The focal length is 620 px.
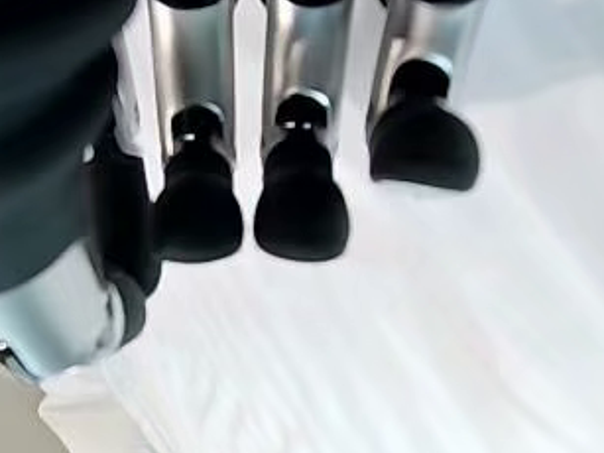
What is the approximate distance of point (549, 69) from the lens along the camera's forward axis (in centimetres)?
16.0

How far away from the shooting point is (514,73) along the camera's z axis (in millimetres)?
167

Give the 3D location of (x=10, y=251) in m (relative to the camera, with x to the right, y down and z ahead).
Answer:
(-0.034, 0.003, 0.069)

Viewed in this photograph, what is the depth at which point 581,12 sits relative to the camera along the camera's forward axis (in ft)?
0.488

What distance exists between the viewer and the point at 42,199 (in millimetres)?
66

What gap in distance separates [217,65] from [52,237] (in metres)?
0.069

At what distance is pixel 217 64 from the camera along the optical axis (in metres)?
0.130

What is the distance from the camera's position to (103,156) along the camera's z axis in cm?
12.5

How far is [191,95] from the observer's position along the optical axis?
132mm

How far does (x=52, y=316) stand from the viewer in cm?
8.3

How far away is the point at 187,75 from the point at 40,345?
6.7cm

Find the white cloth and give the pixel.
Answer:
[563, 385]

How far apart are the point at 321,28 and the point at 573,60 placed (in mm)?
65

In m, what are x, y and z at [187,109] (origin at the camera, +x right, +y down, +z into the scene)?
(-0.025, -0.026, 0.134)
